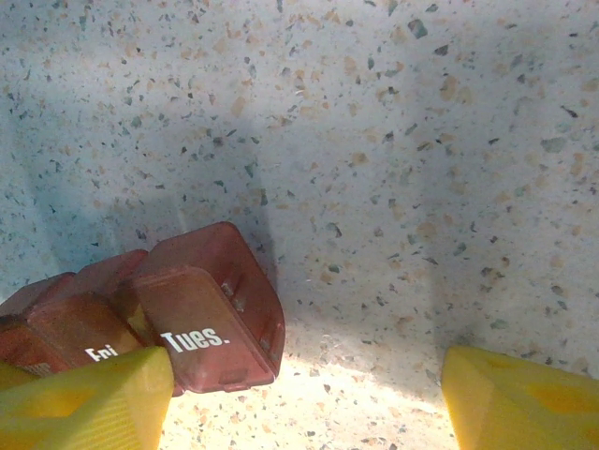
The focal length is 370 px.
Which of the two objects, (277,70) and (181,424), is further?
(181,424)

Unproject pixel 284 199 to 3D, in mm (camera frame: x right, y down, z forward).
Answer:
(-4, -8, 101)

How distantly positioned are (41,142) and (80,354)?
0.076 m

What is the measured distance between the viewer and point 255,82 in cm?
9.9

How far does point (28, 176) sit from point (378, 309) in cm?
12.9

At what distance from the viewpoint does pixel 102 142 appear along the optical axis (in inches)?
4.62

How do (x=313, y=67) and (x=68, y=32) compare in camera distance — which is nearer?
(x=313, y=67)

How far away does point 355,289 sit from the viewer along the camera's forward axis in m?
0.098

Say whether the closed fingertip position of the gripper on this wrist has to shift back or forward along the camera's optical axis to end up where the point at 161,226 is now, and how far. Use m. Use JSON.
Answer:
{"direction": "forward", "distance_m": 0.022}

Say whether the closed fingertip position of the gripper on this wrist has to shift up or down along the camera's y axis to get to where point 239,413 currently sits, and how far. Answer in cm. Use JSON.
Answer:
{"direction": "down", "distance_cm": 2.4}

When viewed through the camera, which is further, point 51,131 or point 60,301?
point 51,131

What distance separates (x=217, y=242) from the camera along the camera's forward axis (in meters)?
0.088

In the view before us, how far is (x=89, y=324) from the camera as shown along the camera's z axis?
92 millimetres

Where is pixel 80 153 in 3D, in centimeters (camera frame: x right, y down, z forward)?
(-7.3, -2.5, 12.1)

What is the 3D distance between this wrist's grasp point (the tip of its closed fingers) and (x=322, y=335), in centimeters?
1.2

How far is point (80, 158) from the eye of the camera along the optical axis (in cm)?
12.1

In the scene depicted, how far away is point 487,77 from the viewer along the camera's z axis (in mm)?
82

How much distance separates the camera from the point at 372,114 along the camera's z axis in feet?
0.298

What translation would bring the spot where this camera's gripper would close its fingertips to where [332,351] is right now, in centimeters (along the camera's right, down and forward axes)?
(0.8, 0.0, 1.0)

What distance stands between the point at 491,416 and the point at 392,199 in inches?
2.01

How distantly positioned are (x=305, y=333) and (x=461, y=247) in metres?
0.048

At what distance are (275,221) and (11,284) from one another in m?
0.113

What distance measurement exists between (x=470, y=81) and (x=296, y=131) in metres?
0.043

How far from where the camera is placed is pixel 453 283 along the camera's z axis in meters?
0.090

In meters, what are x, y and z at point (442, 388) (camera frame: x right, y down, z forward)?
(0.037, 0.041, 0.094)
